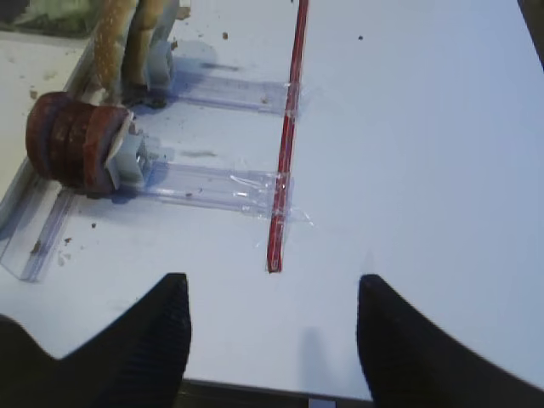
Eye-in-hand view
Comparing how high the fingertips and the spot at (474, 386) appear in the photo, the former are higher.
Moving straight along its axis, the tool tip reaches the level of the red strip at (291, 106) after 30cm.
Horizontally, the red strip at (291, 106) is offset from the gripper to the right.
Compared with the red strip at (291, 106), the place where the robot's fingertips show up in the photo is lower.
